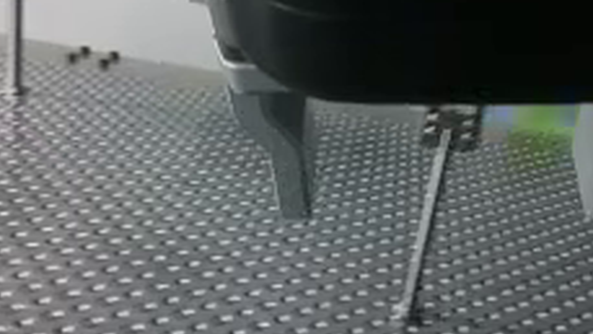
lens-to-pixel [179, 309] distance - 42.5cm
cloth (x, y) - No cloth visible
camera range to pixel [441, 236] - 54.3cm
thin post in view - YES
